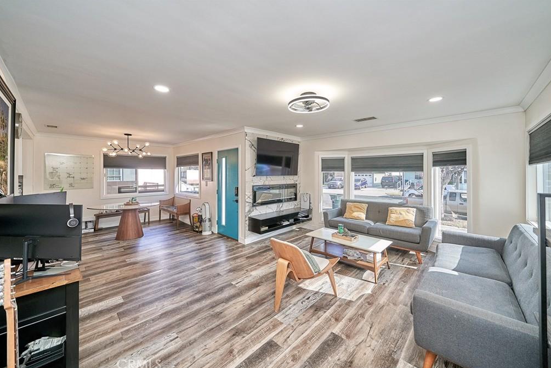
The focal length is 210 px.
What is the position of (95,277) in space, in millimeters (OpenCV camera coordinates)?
(-2632, 1365, 3080)

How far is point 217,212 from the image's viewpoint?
5390 mm

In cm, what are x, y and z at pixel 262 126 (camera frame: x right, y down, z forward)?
(-28, -124, 455)

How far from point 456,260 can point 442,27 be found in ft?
8.04

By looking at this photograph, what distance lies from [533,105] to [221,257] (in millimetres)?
5126

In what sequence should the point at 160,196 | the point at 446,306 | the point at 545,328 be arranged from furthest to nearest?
the point at 160,196
the point at 446,306
the point at 545,328

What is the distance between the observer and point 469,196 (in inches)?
148

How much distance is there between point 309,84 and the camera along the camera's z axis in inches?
96.0

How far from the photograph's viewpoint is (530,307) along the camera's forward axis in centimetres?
150

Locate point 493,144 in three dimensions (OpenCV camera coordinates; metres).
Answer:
(3.56, -0.64, 3.43)

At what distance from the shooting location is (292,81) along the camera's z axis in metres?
2.34

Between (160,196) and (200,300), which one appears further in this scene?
(160,196)

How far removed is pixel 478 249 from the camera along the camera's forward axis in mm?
2778

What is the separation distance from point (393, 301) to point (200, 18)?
333 centimetres

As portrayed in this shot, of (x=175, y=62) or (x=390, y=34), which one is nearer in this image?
(x=390, y=34)

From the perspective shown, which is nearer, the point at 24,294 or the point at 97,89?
the point at 24,294

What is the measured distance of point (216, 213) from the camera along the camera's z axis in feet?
17.8

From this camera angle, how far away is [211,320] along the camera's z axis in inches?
86.5

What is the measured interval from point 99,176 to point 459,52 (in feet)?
25.7

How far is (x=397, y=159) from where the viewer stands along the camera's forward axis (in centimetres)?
483

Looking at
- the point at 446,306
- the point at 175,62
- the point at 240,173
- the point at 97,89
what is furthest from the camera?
the point at 240,173

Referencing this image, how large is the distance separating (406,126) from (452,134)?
29.7 inches

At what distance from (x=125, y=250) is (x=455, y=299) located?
5122mm
